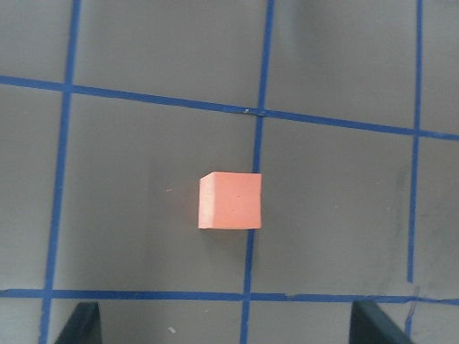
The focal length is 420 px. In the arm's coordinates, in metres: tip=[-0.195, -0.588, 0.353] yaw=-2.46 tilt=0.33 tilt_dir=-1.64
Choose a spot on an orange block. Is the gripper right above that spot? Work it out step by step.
Orange block: pixel (229, 196)
Going straight down, the gripper lands at: (144, 254)
Gap right in the picture ≈ 0.090 m
Gap up in the picture ≈ 0.068 m
Picture right, in the arm's axes = (cos(yaw), sin(yaw)) = (cos(-2.46), sin(-2.46)) = (-0.777, -0.630)
Picture up, in the arm's axes = (-sin(yaw), cos(yaw)) = (0.630, -0.777)
Move = gap right * picture right + gap up * picture up = 0.090 * (-0.777, -0.630) + 0.068 * (0.630, -0.777) = (-0.027, -0.110) m
Goal = tip + move = (-0.195, -0.588) + (-0.027, -0.110) = (-0.222, -0.698) m
Distance to move = sqrt((-0.027)^2 + (-0.110)^2) = 0.113 m
Lined up (within 0.02 m)? 0.113 >= 0.02, so no
